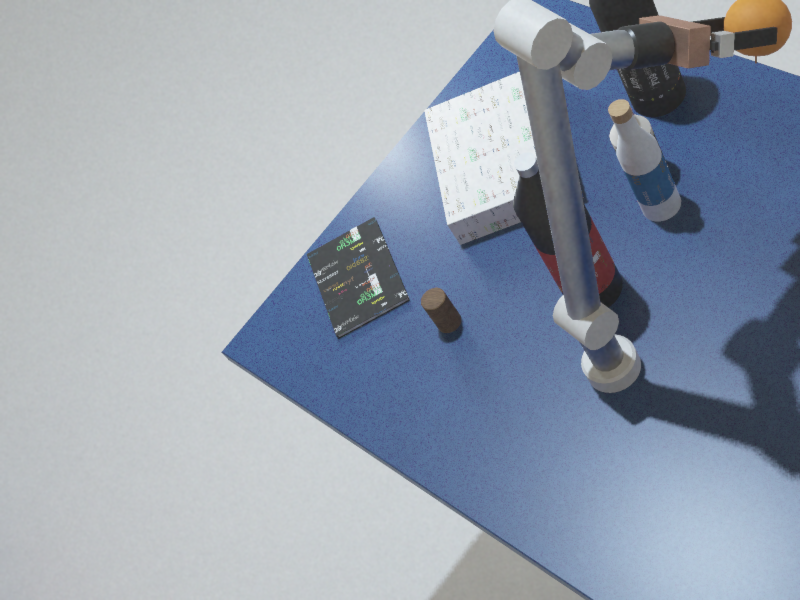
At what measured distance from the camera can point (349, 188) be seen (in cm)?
374.7

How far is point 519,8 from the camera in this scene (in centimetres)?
157.3

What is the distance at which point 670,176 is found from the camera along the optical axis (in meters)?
2.086

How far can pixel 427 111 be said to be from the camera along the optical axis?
2.373 meters

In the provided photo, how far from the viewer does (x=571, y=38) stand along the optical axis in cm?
157.9

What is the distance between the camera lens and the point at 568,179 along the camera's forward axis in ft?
5.623

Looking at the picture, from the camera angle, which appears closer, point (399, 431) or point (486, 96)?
point (399, 431)

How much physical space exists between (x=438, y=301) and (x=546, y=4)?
0.655 meters

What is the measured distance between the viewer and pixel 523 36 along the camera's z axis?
61.25 inches

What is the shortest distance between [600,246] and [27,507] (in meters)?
2.083

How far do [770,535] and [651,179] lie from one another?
21.43 inches

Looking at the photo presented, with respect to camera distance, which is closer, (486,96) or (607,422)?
(607,422)

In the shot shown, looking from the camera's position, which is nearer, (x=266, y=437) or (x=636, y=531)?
(x=636, y=531)

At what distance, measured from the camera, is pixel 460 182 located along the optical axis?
2.257m

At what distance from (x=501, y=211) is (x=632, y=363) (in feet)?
1.194

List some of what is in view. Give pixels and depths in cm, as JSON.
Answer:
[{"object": "cylinder", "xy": [441, 310], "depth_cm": 213.0}, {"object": "bottle", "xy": [644, 165], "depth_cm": 202.8}]

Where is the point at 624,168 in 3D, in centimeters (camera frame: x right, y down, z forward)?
(32.2, -18.8, 204.9)

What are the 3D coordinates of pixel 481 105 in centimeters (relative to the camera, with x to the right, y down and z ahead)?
(13.3, -31.7, 233.0)
